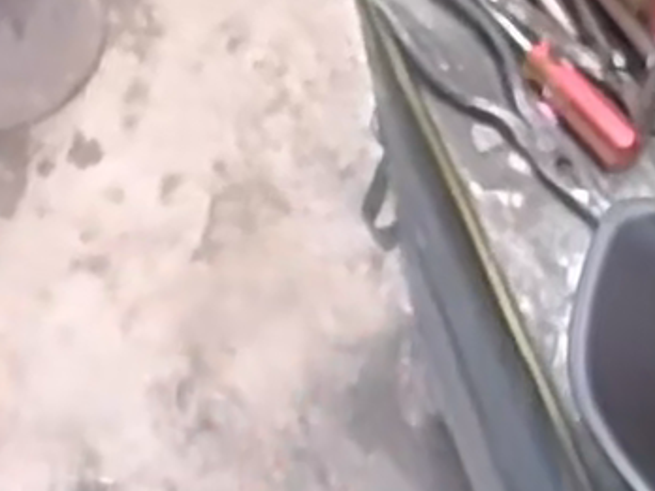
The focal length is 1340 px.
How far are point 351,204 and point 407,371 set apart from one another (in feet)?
0.818

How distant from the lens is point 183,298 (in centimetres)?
159.0

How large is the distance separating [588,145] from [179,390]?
896mm

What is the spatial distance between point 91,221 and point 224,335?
234 millimetres

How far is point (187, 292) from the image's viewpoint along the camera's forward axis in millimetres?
1597

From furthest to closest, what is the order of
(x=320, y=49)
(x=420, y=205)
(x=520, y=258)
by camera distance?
1. (x=320, y=49)
2. (x=420, y=205)
3. (x=520, y=258)

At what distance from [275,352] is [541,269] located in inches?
33.77

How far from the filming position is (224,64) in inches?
66.88

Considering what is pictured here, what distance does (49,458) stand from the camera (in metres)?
1.477

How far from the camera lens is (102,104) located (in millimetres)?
1732

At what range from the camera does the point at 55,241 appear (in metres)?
1.649

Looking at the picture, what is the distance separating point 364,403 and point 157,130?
478 millimetres

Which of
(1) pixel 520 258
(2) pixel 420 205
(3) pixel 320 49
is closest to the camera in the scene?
(1) pixel 520 258

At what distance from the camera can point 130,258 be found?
1.625 meters

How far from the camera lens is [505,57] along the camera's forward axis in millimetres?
693

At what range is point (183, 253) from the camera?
1609mm

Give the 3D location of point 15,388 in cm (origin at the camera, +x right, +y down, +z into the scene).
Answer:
(-32.9, 15.1, 155.7)

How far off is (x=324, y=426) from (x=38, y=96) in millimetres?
570

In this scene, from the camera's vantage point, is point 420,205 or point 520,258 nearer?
point 520,258

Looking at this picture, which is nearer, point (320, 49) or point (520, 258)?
point (520, 258)

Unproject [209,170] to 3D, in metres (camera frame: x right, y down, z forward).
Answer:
(-0.137, -0.092, 1.657)

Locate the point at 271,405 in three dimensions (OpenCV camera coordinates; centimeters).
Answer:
(-5.4, 16.5, 145.0)

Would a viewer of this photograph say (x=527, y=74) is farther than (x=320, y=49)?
No
